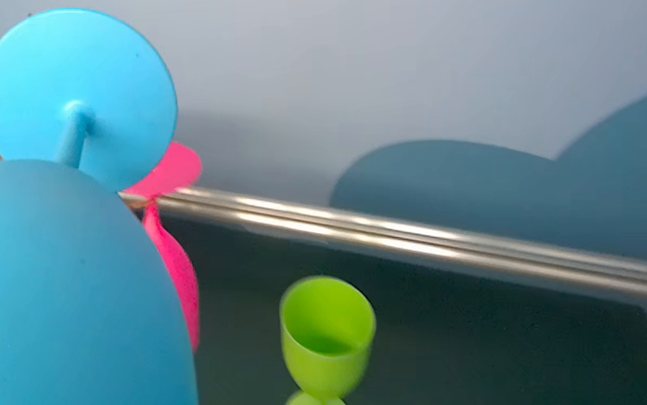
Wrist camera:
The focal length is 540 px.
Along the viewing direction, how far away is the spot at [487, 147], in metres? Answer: 0.71 metres.
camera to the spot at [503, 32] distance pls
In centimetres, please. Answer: 63 centimetres.
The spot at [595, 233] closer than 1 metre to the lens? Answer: Yes.
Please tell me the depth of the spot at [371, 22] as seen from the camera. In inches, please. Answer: 25 inches.
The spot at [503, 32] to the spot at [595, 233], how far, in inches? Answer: 11 inches.
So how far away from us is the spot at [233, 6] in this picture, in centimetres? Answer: 63 centimetres.
